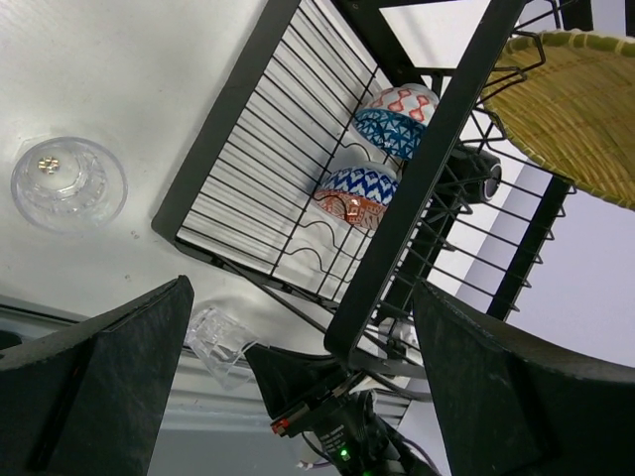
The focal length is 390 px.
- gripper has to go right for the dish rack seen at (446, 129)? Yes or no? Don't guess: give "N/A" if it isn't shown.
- Yes.
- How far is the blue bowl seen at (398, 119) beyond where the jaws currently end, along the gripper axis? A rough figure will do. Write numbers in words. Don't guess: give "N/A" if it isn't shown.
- Two hundred eighty-four millimetres.
